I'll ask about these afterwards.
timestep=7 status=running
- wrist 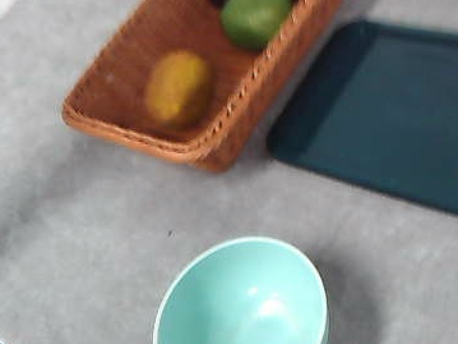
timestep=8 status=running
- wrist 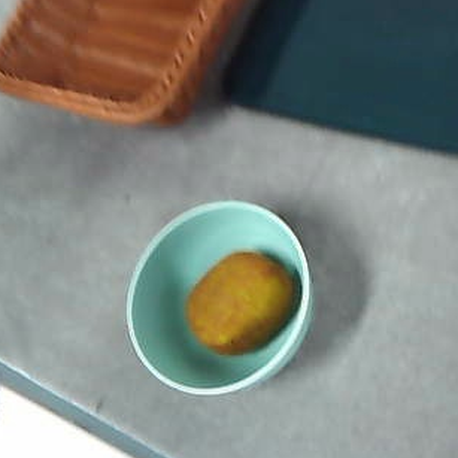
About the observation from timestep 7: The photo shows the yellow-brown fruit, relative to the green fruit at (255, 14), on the left.
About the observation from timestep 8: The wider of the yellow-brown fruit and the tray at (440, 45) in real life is the tray.
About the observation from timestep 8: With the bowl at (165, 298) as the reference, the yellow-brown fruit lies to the right in the picture.
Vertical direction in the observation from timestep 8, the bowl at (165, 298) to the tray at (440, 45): up.
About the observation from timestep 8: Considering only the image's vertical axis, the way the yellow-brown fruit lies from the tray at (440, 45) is down.
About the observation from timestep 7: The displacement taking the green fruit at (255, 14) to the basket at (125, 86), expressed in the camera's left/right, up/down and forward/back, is 13.1cm left, 4.8cm down and 6.1cm forward.
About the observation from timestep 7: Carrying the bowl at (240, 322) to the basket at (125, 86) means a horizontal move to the left in the frame.
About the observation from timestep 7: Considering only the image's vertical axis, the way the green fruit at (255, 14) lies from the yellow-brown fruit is up.
